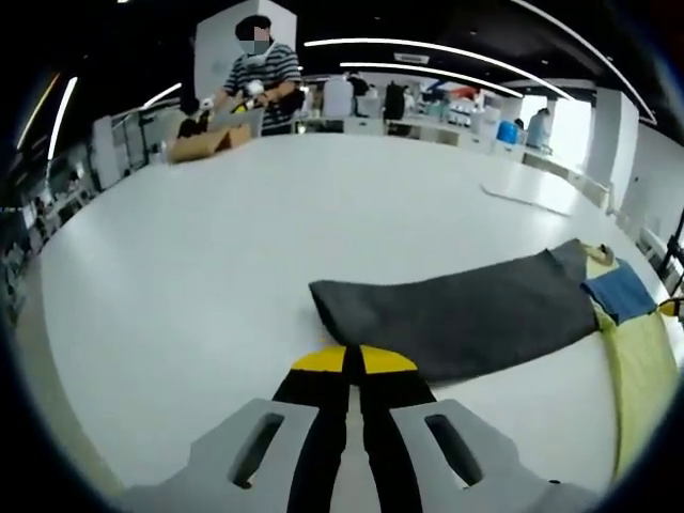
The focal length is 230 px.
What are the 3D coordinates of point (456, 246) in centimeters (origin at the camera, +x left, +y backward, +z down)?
(-12.9, -25.5, -0.6)

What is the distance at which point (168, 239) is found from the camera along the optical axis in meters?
0.274

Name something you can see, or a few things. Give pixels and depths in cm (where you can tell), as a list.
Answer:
- grey sleeve [461, 314]: 16.9 cm
- cardboard box [208, 139]: 67.8 cm
- flat pale sheet [534, 192]: 47.0 cm
- blue sleeve [621, 294]

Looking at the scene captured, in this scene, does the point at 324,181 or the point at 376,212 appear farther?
the point at 324,181

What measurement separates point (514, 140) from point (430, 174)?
2.304m

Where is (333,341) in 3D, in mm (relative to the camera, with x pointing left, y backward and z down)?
(13, -161, 68)

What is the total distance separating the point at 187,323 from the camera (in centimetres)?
16.3

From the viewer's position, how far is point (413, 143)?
810 millimetres

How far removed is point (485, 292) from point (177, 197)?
1.988 feet

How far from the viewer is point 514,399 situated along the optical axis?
0.109m

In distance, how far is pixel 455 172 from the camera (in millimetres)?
516

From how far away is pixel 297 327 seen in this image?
17.4 cm

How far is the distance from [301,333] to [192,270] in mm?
165

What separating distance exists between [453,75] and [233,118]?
5974 mm

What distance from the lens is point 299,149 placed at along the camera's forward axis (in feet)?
2.257

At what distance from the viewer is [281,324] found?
17.5cm

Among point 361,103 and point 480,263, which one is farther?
point 361,103

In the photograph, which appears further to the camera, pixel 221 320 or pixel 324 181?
pixel 324 181
